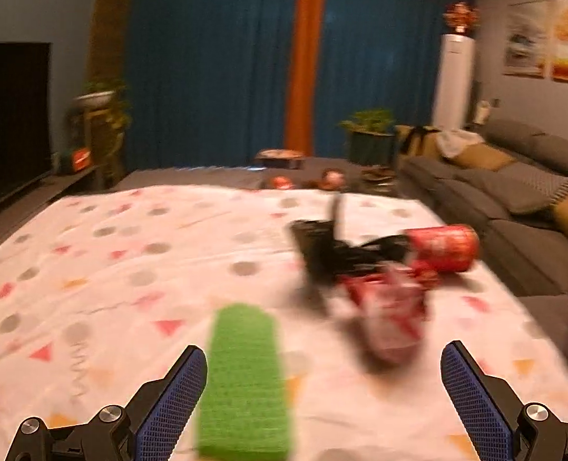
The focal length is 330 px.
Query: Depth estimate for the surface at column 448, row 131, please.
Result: 2.4 metres.
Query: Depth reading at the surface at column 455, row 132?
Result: 2.4 metres.
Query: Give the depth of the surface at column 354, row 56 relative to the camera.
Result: 2.8 metres.
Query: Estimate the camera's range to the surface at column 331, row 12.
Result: 2.7 metres.
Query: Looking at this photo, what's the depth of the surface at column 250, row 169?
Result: 3.2 metres.
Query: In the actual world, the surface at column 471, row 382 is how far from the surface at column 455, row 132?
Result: 2.9 metres.
